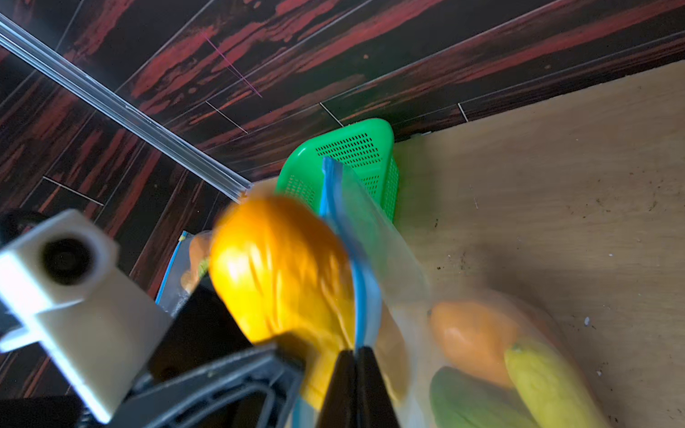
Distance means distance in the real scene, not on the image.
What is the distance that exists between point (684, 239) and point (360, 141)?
1.426 ft

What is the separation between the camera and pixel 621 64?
1.279 ft

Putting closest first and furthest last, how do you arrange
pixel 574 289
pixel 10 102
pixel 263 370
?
pixel 263 370, pixel 574 289, pixel 10 102

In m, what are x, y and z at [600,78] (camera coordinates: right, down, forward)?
(0.367, -0.181, 0.414)

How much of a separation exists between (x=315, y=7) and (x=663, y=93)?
0.459m

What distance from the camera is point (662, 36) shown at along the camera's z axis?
0.350 m

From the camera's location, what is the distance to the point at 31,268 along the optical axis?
0.119 m

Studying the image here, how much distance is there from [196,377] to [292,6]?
1.438 ft

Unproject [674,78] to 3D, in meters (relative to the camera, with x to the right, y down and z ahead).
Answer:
(0.418, -0.160, 0.363)

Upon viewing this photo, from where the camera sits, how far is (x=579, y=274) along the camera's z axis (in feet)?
1.128

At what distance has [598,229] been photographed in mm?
350

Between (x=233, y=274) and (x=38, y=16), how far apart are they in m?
0.741

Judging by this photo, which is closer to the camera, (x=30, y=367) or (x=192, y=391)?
(x=192, y=391)

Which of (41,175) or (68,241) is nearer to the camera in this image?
(68,241)

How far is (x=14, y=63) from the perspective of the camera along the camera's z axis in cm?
59.3

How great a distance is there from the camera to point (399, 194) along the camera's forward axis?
0.548 m

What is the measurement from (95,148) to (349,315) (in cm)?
82.5

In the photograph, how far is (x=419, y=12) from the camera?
38.3cm

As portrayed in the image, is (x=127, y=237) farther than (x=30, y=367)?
Yes

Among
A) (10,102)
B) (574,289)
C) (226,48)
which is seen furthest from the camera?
(10,102)

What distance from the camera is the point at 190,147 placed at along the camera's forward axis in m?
0.818

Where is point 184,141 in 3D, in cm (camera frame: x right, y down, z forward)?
(-41.6, -18.2, 79.7)

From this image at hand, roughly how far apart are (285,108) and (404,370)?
1.817ft
